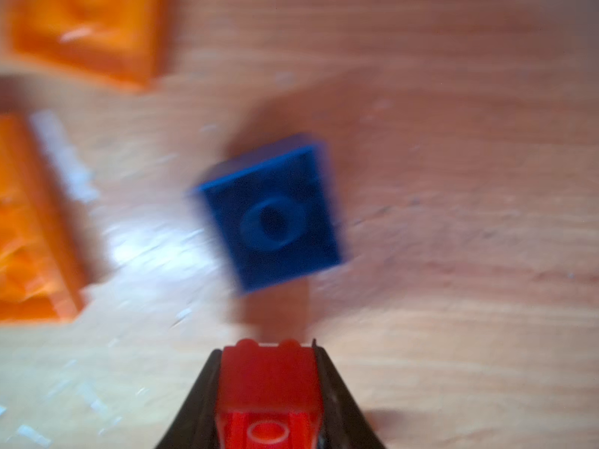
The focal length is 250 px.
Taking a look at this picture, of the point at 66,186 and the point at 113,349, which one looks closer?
the point at 66,186

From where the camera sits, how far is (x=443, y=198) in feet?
0.306

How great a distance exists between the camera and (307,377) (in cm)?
7.6

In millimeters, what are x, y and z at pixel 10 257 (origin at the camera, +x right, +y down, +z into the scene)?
(-96, 10, 72)

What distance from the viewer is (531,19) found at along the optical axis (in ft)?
0.243

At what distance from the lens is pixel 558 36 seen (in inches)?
3.02

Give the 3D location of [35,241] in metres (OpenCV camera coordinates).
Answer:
(-0.084, 0.005, 0.069)

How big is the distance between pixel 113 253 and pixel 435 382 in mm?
157

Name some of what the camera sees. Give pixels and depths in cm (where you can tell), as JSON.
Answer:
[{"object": "small red lego brick", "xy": [266, 384]}, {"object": "blue brick", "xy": [270, 217], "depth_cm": 6.9}]

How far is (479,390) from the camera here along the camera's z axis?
14.0cm

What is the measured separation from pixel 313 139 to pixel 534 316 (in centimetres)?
12.0

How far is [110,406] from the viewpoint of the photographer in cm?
12.2

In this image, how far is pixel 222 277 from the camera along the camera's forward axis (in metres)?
0.097

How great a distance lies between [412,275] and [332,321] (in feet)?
0.120

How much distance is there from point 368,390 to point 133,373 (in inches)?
4.55

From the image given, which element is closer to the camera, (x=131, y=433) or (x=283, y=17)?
(x=283, y=17)

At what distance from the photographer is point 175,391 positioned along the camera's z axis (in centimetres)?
12.1
